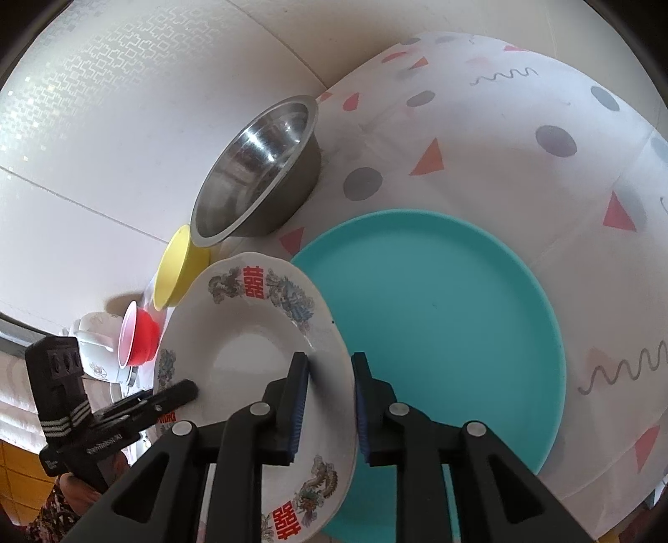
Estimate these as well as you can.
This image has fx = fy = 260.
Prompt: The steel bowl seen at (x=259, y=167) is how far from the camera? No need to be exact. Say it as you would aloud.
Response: twenty-eight centimetres

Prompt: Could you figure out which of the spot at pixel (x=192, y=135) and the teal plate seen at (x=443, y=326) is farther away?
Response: the spot at pixel (x=192, y=135)

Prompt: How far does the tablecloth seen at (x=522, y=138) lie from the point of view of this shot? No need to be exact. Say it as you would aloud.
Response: eleven centimetres

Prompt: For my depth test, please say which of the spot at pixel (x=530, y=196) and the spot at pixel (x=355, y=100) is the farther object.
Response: the spot at pixel (x=355, y=100)

